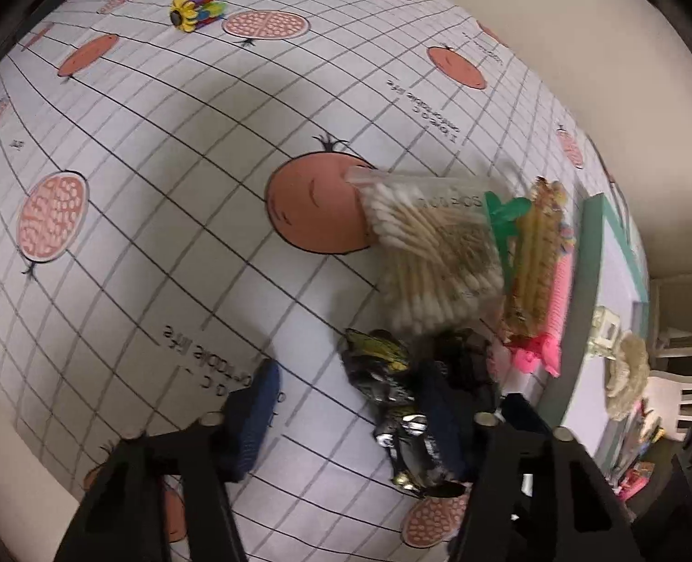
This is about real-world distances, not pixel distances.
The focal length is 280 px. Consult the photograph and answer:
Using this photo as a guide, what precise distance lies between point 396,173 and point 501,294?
0.09 meters

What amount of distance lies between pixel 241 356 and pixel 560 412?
21.7 cm

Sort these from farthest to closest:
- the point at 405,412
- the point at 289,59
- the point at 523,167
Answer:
the point at 523,167, the point at 289,59, the point at 405,412

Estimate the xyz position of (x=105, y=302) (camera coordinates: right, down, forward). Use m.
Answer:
(-0.121, 0.009, 0.103)

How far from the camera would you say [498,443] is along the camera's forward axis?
0.204ft

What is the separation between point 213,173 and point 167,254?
48mm

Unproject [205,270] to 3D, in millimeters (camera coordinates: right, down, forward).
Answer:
(-66, -6, 121)

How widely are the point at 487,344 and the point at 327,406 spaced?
8.6 centimetres

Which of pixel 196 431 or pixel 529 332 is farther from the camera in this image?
pixel 529 332

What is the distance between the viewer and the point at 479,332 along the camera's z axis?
6.34 inches

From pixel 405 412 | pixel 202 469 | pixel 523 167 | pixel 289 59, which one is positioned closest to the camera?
pixel 202 469

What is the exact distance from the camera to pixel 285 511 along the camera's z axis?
0.368 feet

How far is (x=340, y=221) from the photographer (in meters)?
0.14

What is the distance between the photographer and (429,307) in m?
0.12

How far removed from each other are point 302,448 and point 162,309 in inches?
3.80

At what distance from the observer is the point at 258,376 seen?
98 mm

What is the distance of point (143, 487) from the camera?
43 millimetres

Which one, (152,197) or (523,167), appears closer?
(152,197)

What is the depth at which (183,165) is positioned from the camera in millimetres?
124

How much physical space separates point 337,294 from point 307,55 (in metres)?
0.17

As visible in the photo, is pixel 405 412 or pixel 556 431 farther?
pixel 405 412

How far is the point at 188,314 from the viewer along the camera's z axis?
11.6 centimetres

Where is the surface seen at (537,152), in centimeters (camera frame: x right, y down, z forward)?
(19.5, -13.5, 21.9)
